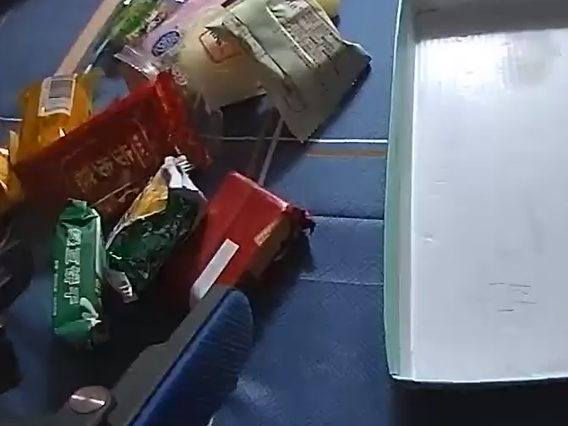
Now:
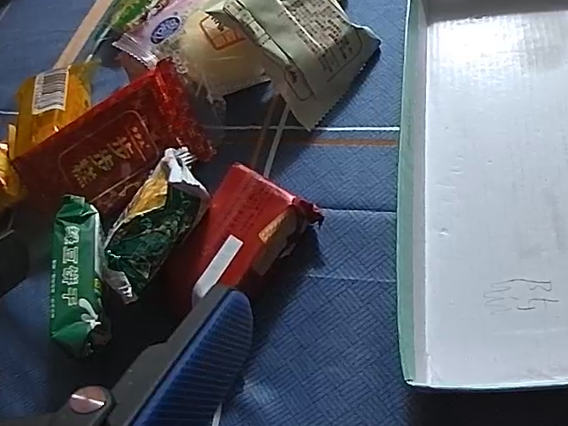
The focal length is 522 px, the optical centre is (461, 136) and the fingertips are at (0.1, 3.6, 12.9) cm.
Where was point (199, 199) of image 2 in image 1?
[198, 204]
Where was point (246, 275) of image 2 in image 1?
[241, 277]
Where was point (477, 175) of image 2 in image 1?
[461, 185]
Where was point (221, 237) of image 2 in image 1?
[218, 241]
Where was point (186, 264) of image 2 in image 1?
[184, 266]
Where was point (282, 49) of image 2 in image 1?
[278, 64]
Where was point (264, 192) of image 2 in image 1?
[260, 199]
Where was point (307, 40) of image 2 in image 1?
[301, 55]
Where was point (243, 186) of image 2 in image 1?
[240, 193]
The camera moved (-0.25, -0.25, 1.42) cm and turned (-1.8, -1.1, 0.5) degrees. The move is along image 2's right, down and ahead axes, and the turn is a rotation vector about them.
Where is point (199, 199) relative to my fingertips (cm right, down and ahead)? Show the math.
In image 1: (198, 204)
Lens distortion: too large to triangulate
Depth ≈ 20.6 cm
Right of the camera ≈ -11.4 cm
Down from the camera ≈ 2.7 cm
From the fingertips = (right, down, depth) - fingertips = (-11.4, 2.7, 20.6) - (0.1, 3.6, 12.9) = (-11.5, -0.9, 7.7) cm
Between the fingers? no
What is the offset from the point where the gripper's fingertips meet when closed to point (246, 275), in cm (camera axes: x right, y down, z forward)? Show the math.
In image 1: (241, 277)
Lens distortion: noticeable, but triangulation still works here
With the camera's turn undone = (241, 277) rotated by (1.8, 1.1, -0.5) degrees = (256, 260)
Parallax in y = 260 - 275 = -15 px
Pixels from centre = 260 - 136 = 124 px
Depth = (focal length · move down - pixels from centre · move ahead) / parallax = (522 · (-0.25) - 124 · 1.42) / (-15) = (-130.5 - 176.08) / (-15) = -306.58 / (-15) = 20.4 cm
Right of the camera ≈ -9.2 cm
Down from the camera ≈ 6.0 cm
From the fingertips = (right, down, depth) - fingertips = (-9.2, 6.0, 20.4) - (0.1, 3.6, 12.9) = (-9.3, 2.4, 7.5) cm
Between the fingers? no
